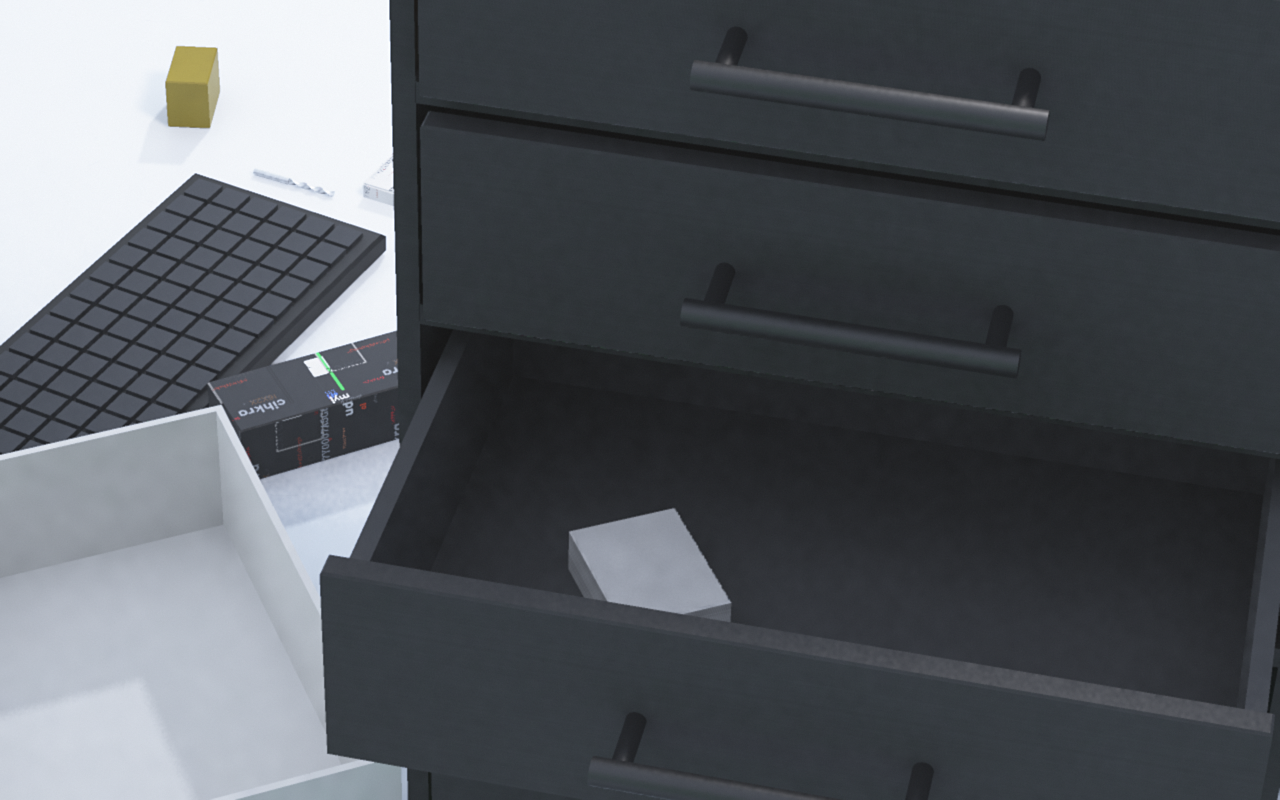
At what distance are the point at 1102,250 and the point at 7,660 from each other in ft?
2.151

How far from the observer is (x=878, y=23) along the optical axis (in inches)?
47.81

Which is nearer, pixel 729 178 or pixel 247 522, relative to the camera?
pixel 729 178

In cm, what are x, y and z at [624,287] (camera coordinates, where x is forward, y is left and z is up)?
(131.1, 0.6, 4.4)

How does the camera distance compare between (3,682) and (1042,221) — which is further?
(3,682)

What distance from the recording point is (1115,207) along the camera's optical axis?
4.644 feet

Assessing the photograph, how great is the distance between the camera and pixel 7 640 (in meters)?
1.669

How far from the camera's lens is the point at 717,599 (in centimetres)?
134.0

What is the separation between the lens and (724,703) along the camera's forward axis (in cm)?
123.6

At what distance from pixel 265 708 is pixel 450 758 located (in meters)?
0.368

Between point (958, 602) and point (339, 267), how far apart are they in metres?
0.628

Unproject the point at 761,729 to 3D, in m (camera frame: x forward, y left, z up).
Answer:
(1.239, -0.045, -0.121)

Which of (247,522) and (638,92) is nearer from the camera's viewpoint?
(638,92)

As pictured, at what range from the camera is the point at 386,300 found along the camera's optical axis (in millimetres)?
1905

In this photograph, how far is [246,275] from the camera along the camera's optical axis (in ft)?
6.223

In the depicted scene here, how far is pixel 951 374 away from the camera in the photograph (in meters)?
1.301

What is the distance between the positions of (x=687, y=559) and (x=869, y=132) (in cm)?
21.0
